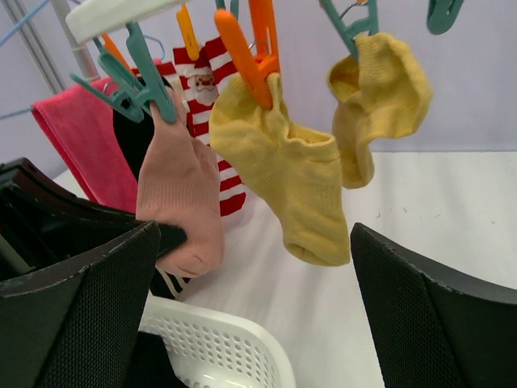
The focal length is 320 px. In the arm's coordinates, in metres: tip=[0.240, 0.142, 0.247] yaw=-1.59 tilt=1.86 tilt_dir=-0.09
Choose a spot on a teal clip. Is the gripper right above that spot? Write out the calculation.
Teal clip: pixel (442, 14)
Spot straight below the gripper: below the picture
Gap right in the picture: about 0.129 m
Gap up in the picture: about 0.105 m
Picture right, in the arm's axes = (cos(yaw), sin(yaw)) = (cos(-1.59), sin(-1.59)) = (-0.019, -1.000)
Picture up, in the arm's axes = (-sin(yaw), cos(yaw)) = (1.000, -0.019)
Move = gap right * picture right + gap up * picture up = 0.129 * (-0.019, -1.000) + 0.105 * (1.000, -0.019) = (0.103, -0.131) m
Goal = tip + move = (0.240, 0.142) + (0.103, -0.131) = (0.343, 0.011) m
Distance to move = sqrt(0.103^2 + (-0.131)^2) = 0.167 m
Lined up (within 0.02 m)? 0.167 >= 0.02, so no
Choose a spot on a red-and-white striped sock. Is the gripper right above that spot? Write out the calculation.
Red-and-white striped sock: pixel (196, 76)
Spot straight below the gripper: below the picture
Gap right in the picture: about -0.081 m
Gap up in the picture: about 0.328 m
Picture right, in the arm's axes = (cos(yaw), sin(yaw)) = (cos(-1.59), sin(-1.59)) = (-0.019, -1.000)
Picture up, in the arm's axes = (-sin(yaw), cos(yaw)) = (1.000, -0.019)
Move = gap right * picture right + gap up * picture up = -0.081 * (-0.019, -1.000) + 0.328 * (1.000, -0.019) = (0.330, 0.075) m
Goal = tip + move = (0.240, 0.142) + (0.330, 0.075) = (0.570, 0.217) m
Distance to move = sqrt(0.330^2 + 0.075^2) = 0.338 m
Lined up (within 0.02 m)? 0.338 >= 0.02, so no
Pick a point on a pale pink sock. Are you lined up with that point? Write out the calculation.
Pale pink sock: pixel (178, 179)
Spot straight below the gripper: below the picture
Gap right in the picture: about -0.064 m
Gap up in the picture: about 0.094 m
Picture right, in the arm's axes = (cos(yaw), sin(yaw)) = (cos(-1.59), sin(-1.59)) = (-0.019, -1.000)
Picture up, in the arm's axes = (-sin(yaw), cos(yaw)) = (1.000, -0.019)
Move = gap right * picture right + gap up * picture up = -0.064 * (-0.019, -1.000) + 0.094 * (1.000, -0.019) = (0.095, 0.062) m
Goal = tip + move = (0.240, 0.142) + (0.095, 0.062) = (0.335, 0.204) m
Distance to move = sqrt(0.095^2 + 0.062^2) = 0.113 m
Lined up (within 0.02 m)? 0.113 >= 0.02, so no
